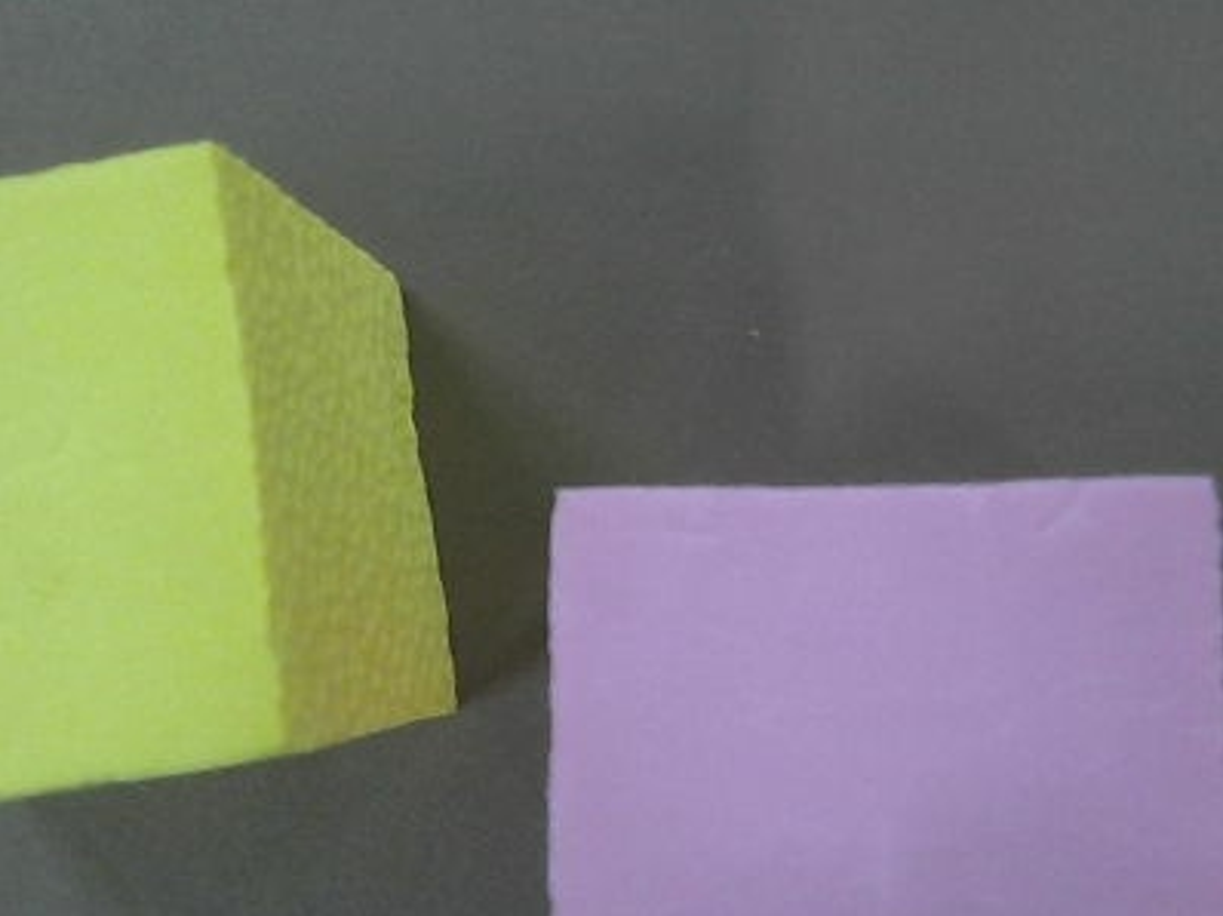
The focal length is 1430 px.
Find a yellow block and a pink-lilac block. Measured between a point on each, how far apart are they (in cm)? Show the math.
Yellow block: pixel (47, 490), depth ≈ 13.7 cm
Pink-lilac block: pixel (892, 806), depth ≈ 13.1 cm
Offset across the image ≈ 8.6 cm
Depth offset = 13.7 - 13.1 = 0.6 cm
Total distance = sqrt(offset across the image^2 + depth offset^2) = sqrt(8.6^2 + 0.6^2) = 8.6 cm
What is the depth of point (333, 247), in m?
0.174
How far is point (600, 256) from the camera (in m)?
0.200
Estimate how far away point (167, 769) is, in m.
0.132
